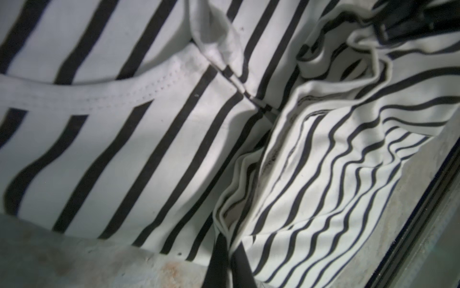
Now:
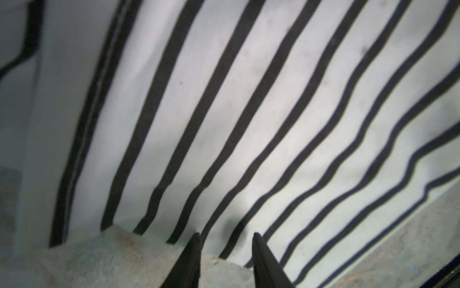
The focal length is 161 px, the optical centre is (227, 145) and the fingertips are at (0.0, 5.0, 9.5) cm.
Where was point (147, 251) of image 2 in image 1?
[186, 279]
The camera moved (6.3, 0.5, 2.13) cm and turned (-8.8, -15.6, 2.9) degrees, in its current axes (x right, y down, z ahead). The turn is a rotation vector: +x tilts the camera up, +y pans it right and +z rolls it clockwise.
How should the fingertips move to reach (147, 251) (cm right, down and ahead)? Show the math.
Same point in image 1: (186, 279)
Lens distortion: small
Corrected for the turn = (186, 279) rotated by (8.8, 15.6, -2.9) degrees = (238, 240)
Disparity in x = 238 - 147 = 91 px
Pixels from centre = 238 - 227 = 11 px
Depth = (focal length × move right - pixels from centre × move ahead) / disparity = (161 × 6.3 - 11 × 2.13) / 91 = (1014.3 - 23.43) / 91 = 990.87 / 91 = 10.9 cm
Right of the camera ≈ -5.5 cm
Down from the camera ≈ 6.7 cm
Offset = (right, down, depth) - fingertips = (-5.5, 6.7, 10.9) - (0.0, 5.0, 9.5) = (-5.5, 1.7, 1.4) cm
Between the fingers? no
